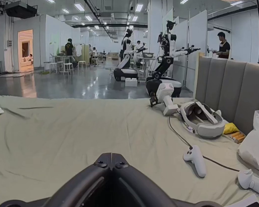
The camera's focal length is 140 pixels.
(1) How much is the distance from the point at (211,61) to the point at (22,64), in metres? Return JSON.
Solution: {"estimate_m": 7.992}
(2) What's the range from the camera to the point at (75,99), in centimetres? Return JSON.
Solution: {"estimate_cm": 101.8}
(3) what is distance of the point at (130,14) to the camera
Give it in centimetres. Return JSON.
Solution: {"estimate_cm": 626.8}
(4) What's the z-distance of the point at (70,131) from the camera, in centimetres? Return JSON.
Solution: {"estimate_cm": 59.2}
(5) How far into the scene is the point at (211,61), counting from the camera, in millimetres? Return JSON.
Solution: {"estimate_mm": 850}
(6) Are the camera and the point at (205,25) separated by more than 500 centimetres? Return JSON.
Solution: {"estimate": false}
